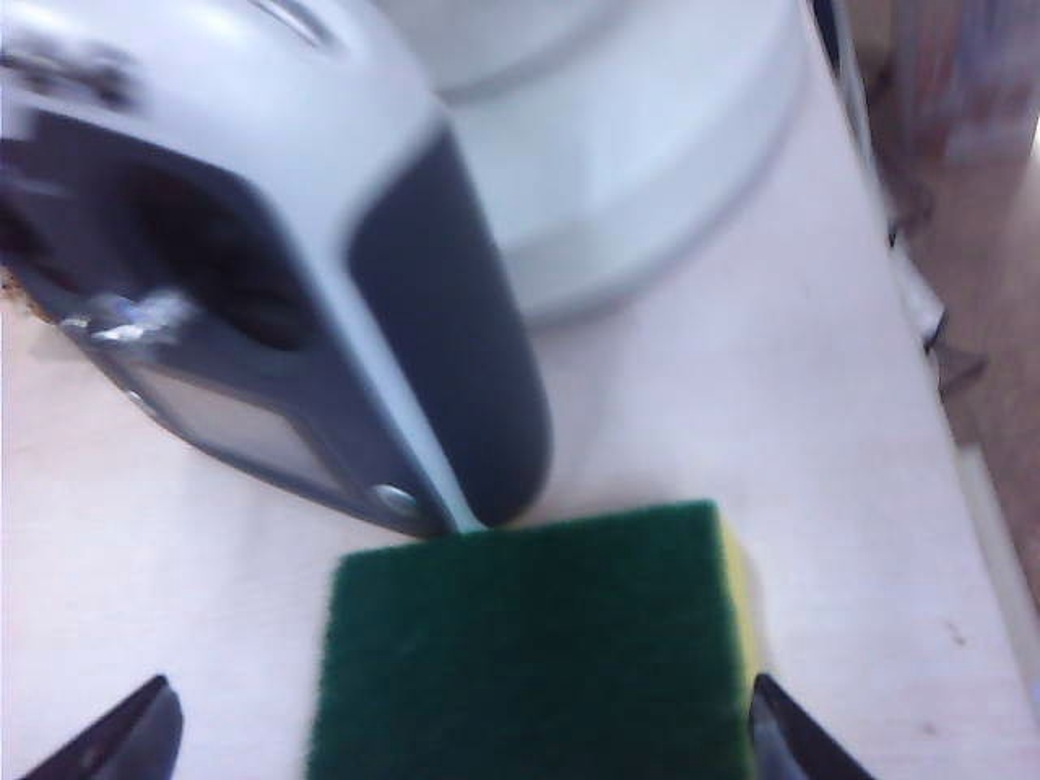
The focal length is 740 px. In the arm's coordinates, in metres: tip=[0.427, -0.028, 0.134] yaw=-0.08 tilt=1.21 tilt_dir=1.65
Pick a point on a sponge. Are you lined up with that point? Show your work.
Sponge: at (576, 649)
Going straight down, the gripper lands at: (622, 770)
Gap right in the picture ≈ -0.009 m
Gap up in the picture ≈ 0.024 m
Picture right, in the arm's axes = (cos(yaw), sin(yaw)) = (cos(-0.08), sin(-0.08)) = (0.997, -0.080)
Picture up, in the arm's axes = (-sin(yaw), cos(yaw)) = (0.080, 0.997)
Move = gap right × picture right + gap up × picture up = -0.009 × (0.997, -0.080) + 0.024 × (0.080, 0.997) = (-0.007, 0.025) m
New position = tip + move = (0.427, -0.028) + (-0.007, 0.025) = (0.420, -0.003) m
Distance to move = √((-0.007)² + 0.025²) = 0.026 m
Lined up (within 0.02 m)? 0.026 ≥ 0.02, so no
